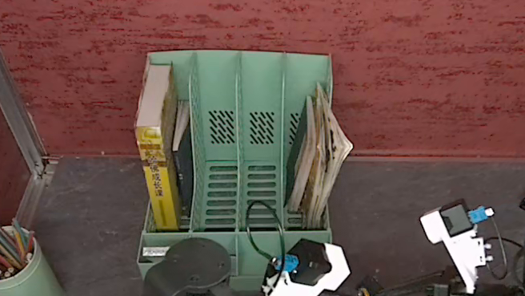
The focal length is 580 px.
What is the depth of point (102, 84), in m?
1.13
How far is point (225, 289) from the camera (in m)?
0.47
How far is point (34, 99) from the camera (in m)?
1.16
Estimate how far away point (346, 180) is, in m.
1.20
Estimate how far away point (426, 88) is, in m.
1.12
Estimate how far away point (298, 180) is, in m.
1.08
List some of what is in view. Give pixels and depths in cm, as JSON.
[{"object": "dark book beside yellow", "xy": [182, 148], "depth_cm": 99.8}, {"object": "leaning paper booklets", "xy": [326, 146], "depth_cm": 95.3}, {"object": "green pencil cup", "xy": [14, 277], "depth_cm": 86.0}]
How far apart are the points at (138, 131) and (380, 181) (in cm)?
52.4
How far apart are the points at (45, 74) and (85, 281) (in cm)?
40.6
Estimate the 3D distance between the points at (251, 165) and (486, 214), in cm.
68.5
